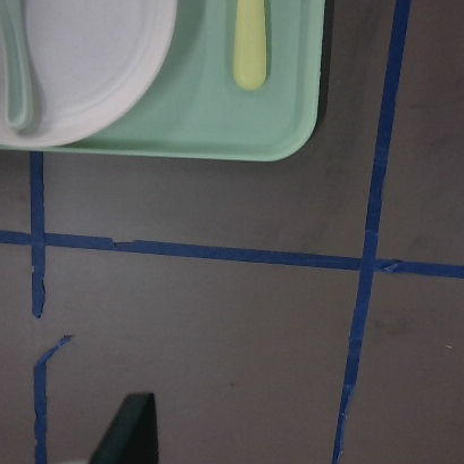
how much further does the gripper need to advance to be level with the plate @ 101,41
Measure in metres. around 0.209 metres
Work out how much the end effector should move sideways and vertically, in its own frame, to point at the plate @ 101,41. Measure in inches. left by 5.1 inches, then up by 6.0 inches
